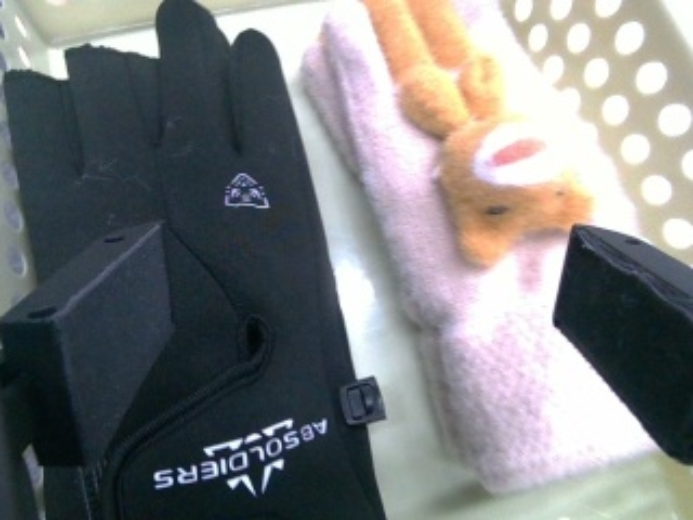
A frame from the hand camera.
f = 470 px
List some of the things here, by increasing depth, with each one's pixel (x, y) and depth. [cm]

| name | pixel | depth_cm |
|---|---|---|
| black glove | [241, 414] | 13.0 |
| orange plush toy | [501, 178] | 13.5 |

